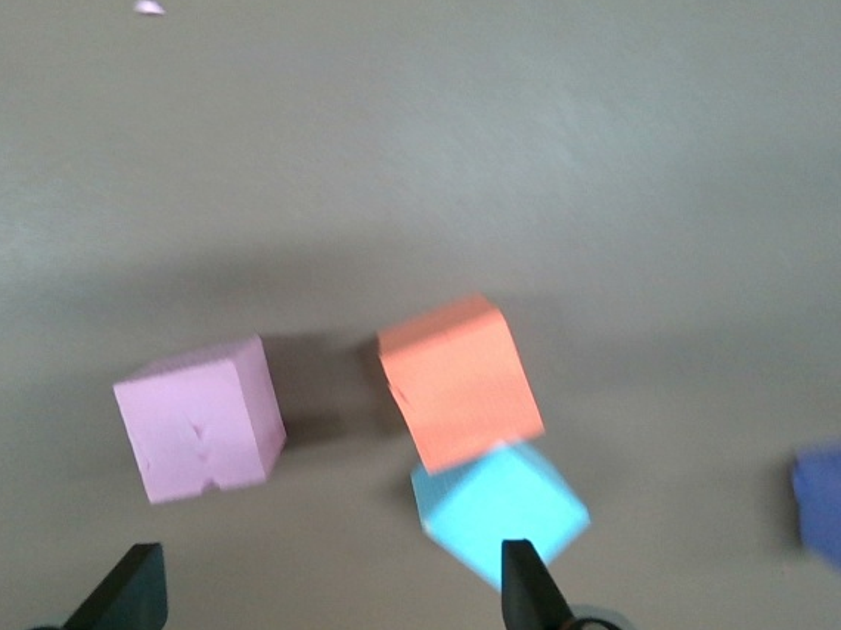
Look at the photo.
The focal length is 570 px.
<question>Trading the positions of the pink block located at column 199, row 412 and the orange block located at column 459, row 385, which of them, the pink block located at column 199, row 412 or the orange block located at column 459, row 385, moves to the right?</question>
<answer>The pink block.</answer>
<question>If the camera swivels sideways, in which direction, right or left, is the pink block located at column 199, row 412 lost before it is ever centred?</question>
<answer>Right.</answer>
